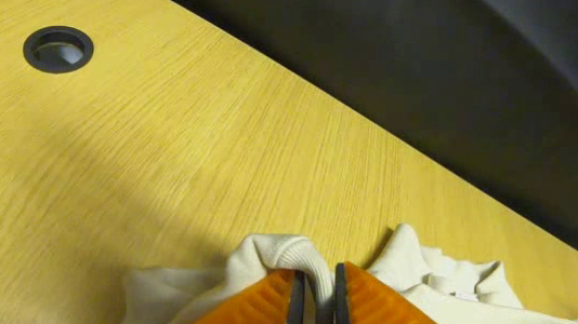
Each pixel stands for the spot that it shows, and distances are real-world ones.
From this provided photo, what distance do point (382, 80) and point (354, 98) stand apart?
43mm

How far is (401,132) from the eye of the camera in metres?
0.40

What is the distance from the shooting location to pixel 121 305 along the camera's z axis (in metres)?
0.17

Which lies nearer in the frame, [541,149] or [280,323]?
[280,323]

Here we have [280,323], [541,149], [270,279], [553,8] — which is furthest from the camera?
[541,149]

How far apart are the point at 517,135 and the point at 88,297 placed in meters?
0.43

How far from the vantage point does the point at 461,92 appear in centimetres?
33.4

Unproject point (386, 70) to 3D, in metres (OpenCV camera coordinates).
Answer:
(0.106, -0.113, 0.355)

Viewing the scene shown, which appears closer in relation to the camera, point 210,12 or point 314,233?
point 314,233

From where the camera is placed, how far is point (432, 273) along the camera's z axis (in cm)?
25.0

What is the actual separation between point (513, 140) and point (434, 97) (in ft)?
0.37

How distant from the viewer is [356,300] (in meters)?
0.11

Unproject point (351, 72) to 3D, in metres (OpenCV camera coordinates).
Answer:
(0.069, -0.113, 0.371)

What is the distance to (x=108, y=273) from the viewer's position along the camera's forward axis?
173 mm

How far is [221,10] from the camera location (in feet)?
1.13

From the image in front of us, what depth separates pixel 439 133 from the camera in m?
0.38

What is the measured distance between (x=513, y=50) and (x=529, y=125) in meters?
0.10
